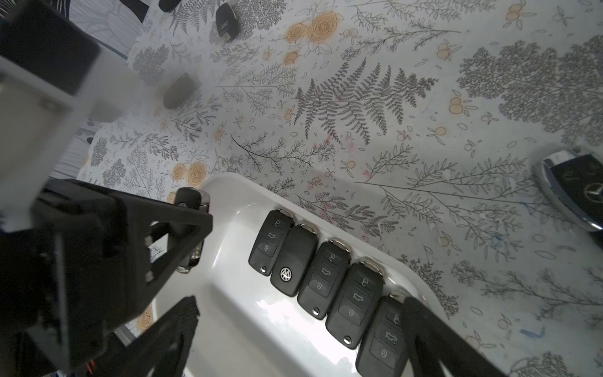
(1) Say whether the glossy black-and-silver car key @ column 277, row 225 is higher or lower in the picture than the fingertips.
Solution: Higher.
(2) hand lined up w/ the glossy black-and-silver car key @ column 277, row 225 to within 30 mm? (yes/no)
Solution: No.
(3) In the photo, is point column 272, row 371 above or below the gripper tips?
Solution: Below.
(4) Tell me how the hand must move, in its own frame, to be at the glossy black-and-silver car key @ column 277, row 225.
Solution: Left: 24 mm, down: 49 mm and forward: 126 mm.
